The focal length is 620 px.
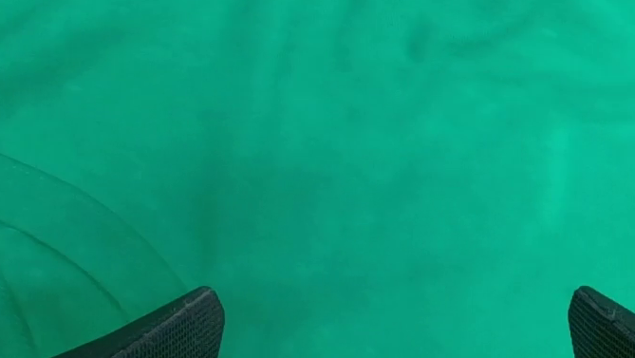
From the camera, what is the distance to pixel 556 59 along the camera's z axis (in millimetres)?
266

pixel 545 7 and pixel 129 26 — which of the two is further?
pixel 545 7

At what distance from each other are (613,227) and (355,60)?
0.471 feet

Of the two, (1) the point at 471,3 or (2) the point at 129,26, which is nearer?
(2) the point at 129,26

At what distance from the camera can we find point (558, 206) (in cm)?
26.3

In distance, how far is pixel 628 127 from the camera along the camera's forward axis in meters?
0.28

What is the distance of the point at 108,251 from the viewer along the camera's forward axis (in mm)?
213

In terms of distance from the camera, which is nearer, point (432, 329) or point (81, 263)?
point (81, 263)

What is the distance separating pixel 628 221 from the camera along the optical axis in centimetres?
27.3

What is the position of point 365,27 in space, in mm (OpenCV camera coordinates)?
(20, -58, 243)

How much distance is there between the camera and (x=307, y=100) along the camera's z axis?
23.4 cm

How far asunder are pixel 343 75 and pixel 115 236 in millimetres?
99

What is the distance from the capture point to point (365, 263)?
237 millimetres

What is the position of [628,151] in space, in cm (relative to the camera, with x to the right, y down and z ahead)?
(14.8, -1.4, 27.5)

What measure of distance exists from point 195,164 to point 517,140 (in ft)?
0.44

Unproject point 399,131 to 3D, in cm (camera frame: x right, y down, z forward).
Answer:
(3.3, -1.9, 24.4)

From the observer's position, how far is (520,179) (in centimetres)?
25.8

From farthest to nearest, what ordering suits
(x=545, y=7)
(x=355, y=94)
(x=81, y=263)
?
(x=545, y=7)
(x=355, y=94)
(x=81, y=263)

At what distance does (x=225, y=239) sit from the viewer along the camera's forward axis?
0.22 metres

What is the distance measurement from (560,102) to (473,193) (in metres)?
0.06

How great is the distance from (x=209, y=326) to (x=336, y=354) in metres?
0.10

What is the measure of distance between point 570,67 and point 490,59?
0.140 feet

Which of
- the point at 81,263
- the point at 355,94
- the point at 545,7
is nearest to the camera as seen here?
the point at 81,263
